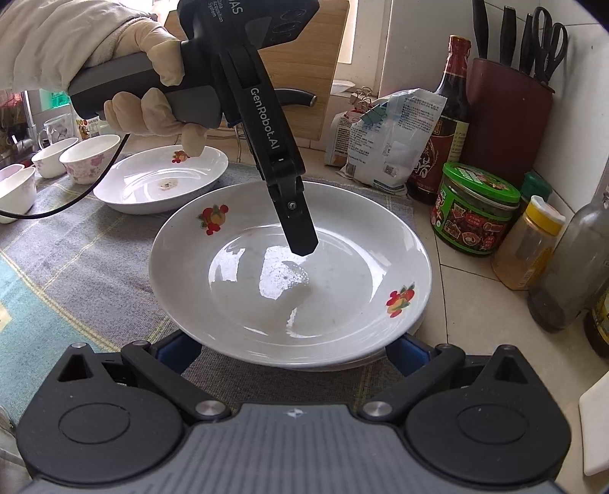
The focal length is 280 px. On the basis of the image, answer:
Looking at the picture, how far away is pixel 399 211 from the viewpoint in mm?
339

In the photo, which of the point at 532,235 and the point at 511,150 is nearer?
the point at 532,235

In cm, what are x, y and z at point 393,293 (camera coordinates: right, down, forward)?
(5.7, 2.1, 15.6)

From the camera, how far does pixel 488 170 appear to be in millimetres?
309

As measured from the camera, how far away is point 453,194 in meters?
0.27

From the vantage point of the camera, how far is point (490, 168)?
30.5 cm

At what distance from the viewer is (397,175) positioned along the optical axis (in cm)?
34.2

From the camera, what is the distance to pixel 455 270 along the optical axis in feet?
0.86

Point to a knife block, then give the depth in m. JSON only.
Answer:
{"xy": [506, 118], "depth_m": 0.258}

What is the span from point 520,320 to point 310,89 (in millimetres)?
397

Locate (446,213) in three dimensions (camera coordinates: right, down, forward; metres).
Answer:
(0.173, -0.051, 0.287)

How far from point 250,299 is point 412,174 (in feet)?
1.02

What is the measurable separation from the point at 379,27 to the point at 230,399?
610 millimetres

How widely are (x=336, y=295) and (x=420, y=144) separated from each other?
25.8 centimetres

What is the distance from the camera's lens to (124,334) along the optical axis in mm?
178

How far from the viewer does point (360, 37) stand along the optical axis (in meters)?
0.41

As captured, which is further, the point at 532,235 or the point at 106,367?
the point at 532,235

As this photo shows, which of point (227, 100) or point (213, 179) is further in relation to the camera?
point (213, 179)
